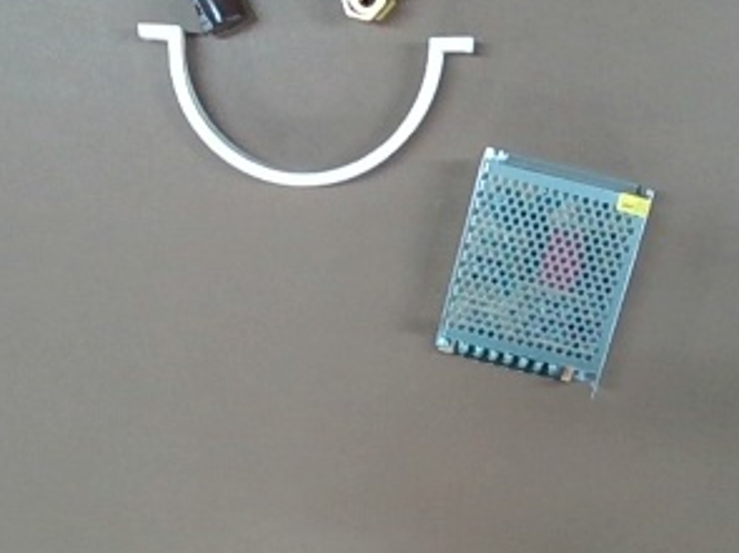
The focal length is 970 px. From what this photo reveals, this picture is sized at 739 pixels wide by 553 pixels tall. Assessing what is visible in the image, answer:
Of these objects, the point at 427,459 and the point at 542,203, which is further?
the point at 427,459

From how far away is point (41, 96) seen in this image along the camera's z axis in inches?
24.11

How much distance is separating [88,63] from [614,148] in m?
0.328

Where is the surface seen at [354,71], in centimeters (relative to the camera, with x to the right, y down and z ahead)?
(-0.9, -12.5, 59.6)

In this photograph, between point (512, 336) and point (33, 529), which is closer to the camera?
point (512, 336)

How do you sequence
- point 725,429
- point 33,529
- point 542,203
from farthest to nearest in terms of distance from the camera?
point 33,529, point 725,429, point 542,203

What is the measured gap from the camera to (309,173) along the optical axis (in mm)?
590

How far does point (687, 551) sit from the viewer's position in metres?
0.637

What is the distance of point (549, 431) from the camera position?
0.628 m

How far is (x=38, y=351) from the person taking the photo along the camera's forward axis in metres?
0.643

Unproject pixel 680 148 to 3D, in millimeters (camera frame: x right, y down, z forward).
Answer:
(190, -78, 590)

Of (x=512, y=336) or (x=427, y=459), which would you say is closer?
(x=512, y=336)

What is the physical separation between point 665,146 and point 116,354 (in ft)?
1.225

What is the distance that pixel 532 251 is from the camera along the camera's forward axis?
57.5cm

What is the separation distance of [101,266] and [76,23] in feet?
0.497

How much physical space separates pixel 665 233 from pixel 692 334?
0.221ft

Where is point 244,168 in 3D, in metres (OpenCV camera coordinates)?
(-0.075, -0.065, 0.590)

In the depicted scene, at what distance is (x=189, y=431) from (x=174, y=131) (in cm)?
19.7

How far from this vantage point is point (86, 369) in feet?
2.108

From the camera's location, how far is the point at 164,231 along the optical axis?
0.622 meters

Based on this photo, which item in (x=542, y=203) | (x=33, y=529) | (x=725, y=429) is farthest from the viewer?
(x=33, y=529)

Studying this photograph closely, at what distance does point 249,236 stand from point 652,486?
0.309m

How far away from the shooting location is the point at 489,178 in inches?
22.40
